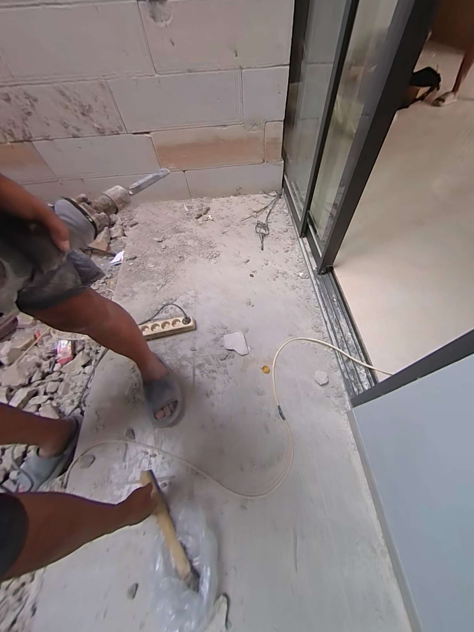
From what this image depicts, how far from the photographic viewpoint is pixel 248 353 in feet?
3.09

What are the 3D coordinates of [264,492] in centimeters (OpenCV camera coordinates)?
(8.9, 53.8, 70.7)

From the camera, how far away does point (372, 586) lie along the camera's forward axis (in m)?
0.61

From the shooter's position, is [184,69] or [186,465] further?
[184,69]

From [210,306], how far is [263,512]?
76.5 centimetres

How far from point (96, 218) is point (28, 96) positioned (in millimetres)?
1281

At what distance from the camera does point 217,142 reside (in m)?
1.25

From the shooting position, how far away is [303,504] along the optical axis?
2.235 ft

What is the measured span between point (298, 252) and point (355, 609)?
1.27 metres

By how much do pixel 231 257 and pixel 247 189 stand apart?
1.913ft

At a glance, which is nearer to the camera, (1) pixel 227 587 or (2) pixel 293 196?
(1) pixel 227 587

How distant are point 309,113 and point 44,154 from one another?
1431mm

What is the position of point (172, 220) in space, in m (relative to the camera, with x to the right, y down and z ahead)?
(-0.392, -0.587, 1.427)

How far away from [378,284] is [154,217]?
1336mm

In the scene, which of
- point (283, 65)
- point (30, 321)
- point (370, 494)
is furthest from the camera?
point (30, 321)

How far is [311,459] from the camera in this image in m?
0.74

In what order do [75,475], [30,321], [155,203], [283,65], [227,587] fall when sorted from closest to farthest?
[227,587], [75,475], [283,65], [30,321], [155,203]

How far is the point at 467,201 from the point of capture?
4.257 ft

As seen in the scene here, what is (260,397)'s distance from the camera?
85.6 centimetres

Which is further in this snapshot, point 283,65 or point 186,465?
point 283,65

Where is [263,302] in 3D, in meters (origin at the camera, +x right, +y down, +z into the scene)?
(0.129, -0.064, 1.069)

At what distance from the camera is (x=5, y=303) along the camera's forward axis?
14.92 inches

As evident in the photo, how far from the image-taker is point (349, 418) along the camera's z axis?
31.25 inches
